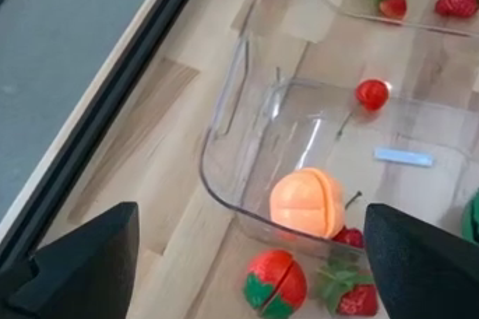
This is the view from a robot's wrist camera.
Prompt: Stitching this image onto the left end of a panorama, would the small red cherry at (370, 94) sit nearer the stitch line than the far edge?
Response: Yes

Prompt: When the small red cherry at (370, 94) is dragged toward the photo's centre, which side of it leads, right or left?
Response: Left

